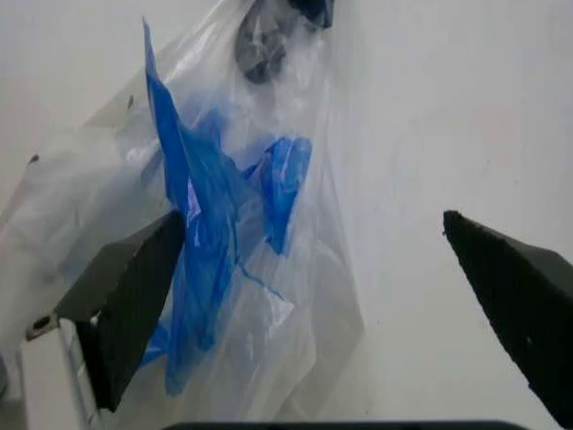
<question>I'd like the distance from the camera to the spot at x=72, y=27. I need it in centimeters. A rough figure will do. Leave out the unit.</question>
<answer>26</answer>
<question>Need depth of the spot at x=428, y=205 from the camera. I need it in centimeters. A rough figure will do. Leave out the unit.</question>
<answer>23</answer>
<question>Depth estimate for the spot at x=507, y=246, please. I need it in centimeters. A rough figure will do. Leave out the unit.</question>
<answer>9</answer>
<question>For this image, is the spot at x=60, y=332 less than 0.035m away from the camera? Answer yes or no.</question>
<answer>No.</answer>
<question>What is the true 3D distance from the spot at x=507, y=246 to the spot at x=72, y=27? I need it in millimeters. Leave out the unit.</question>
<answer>329</answer>
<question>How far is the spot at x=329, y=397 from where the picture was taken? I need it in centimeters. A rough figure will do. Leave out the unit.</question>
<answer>24</answer>
